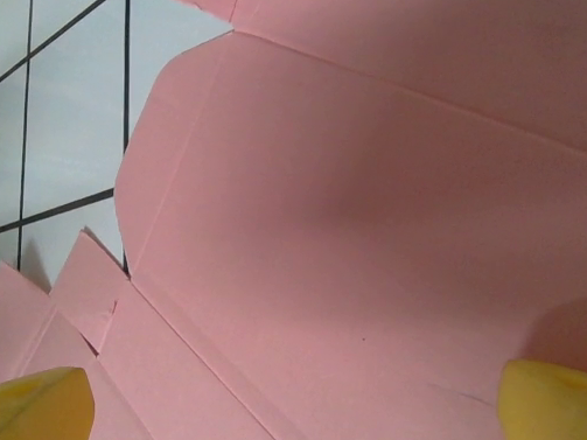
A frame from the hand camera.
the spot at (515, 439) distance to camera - 9 cm
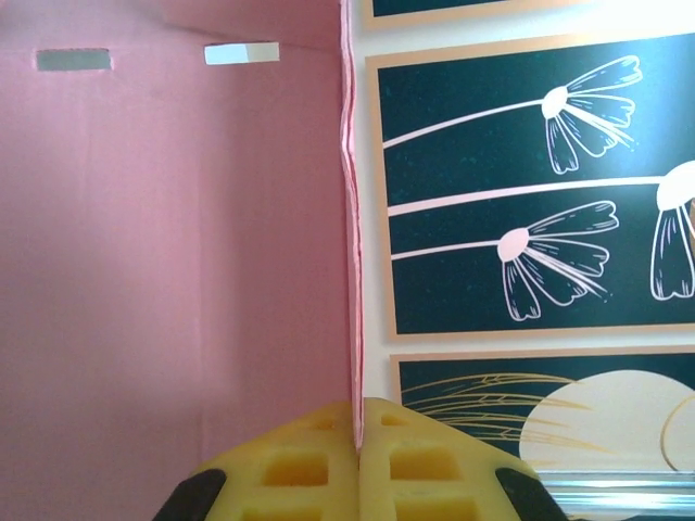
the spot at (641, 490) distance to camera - 60 cm
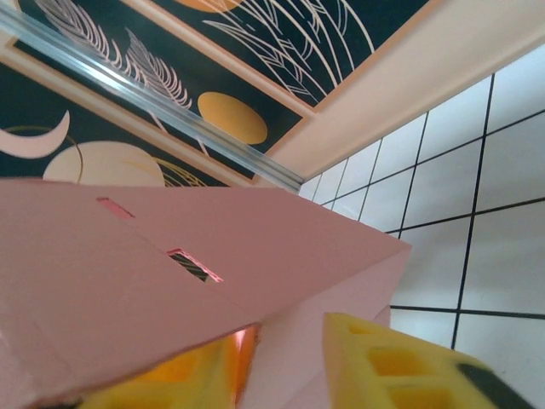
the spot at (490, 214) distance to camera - 32 cm
